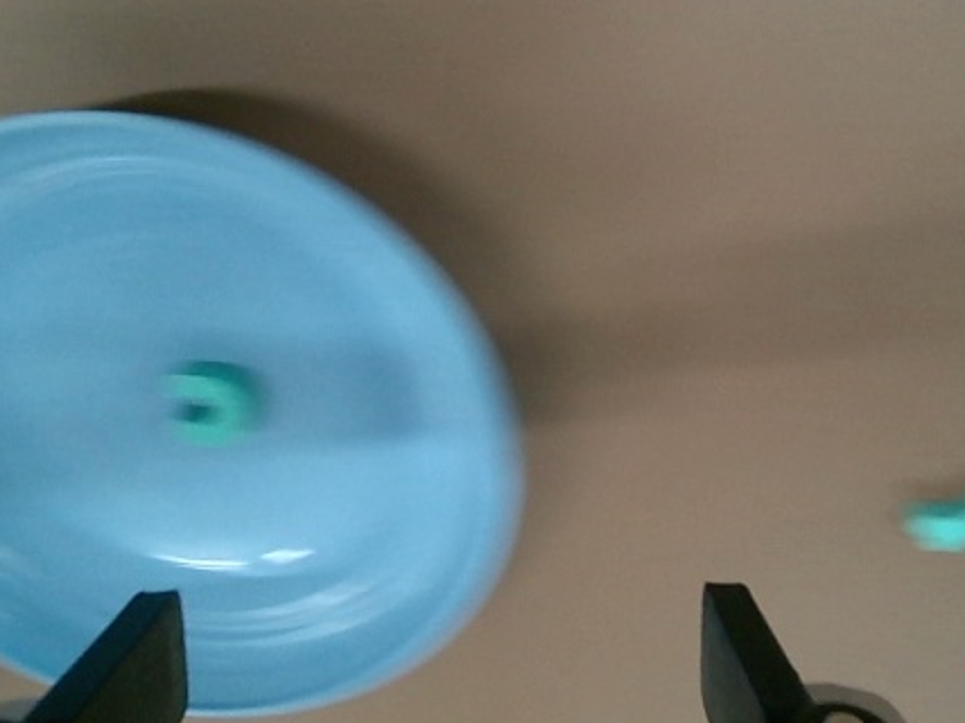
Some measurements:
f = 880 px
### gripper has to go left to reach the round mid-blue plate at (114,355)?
yes

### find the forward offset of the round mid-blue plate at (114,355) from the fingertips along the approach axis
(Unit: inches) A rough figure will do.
Still 4 inches.

